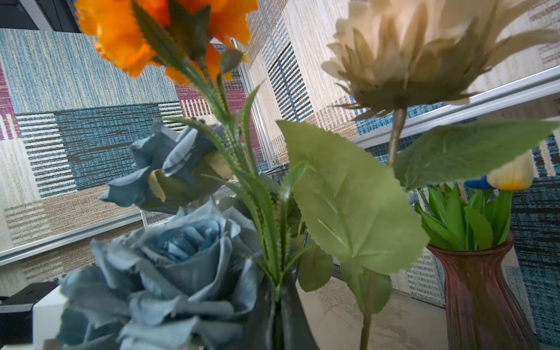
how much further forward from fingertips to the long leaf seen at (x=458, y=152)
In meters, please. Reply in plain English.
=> The forward offset of the long leaf seen at (x=458, y=152) from the gripper's fingertips along the approach axis is 0.031 meters.
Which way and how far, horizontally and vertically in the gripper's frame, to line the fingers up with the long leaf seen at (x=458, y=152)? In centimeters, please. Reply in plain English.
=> Aligning the claw with the long leaf seen at (x=458, y=152) in the gripper frame takes 9.0 centimeters to the right and 5.3 centimeters up.
